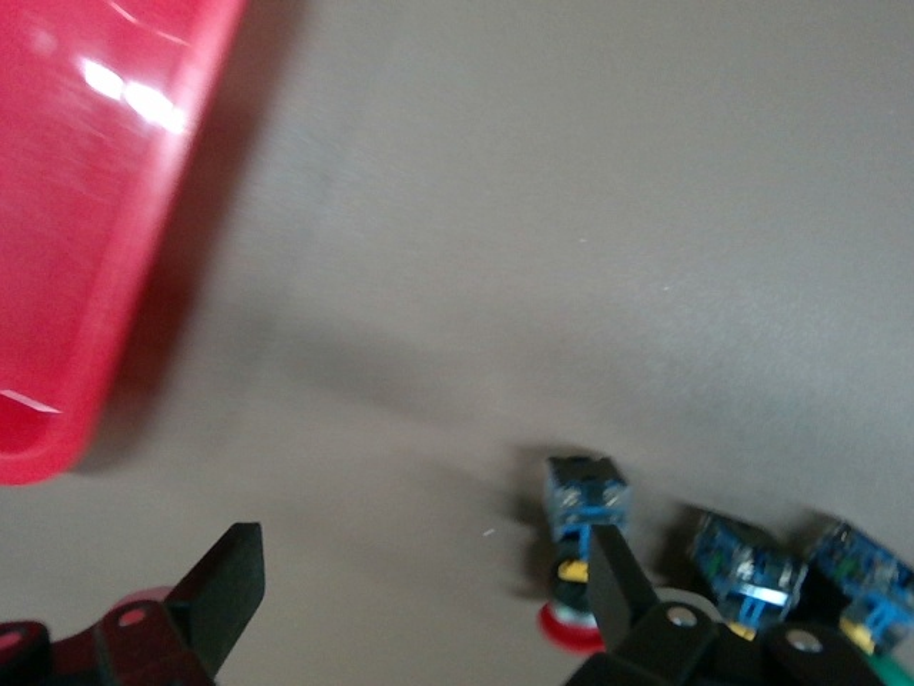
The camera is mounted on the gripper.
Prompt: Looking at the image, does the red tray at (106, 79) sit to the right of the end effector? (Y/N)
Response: N

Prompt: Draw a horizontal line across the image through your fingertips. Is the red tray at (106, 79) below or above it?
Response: above

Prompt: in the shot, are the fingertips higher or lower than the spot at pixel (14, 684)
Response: higher

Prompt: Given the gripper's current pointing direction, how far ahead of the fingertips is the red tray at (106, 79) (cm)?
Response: 8.3 cm

